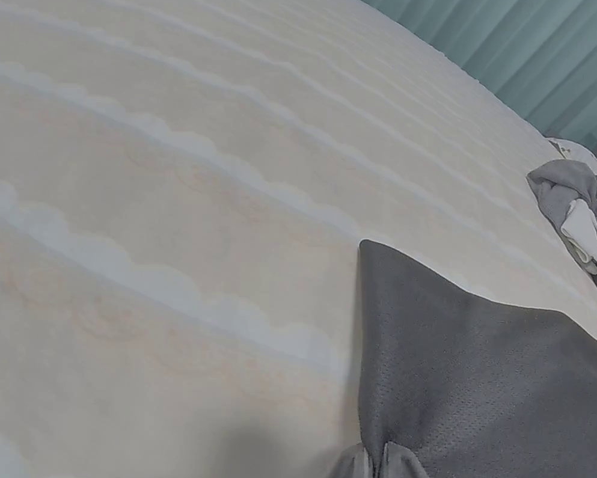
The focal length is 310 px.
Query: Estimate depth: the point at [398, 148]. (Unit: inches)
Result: ~10.3 in.
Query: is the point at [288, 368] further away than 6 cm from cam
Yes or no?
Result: Yes.
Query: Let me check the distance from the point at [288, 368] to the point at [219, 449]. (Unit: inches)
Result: ~1.5 in.
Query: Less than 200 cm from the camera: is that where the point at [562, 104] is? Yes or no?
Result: Yes.
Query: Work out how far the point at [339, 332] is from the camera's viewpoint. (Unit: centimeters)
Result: ~12.7 cm.
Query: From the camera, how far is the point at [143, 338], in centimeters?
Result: ~9.9 cm.
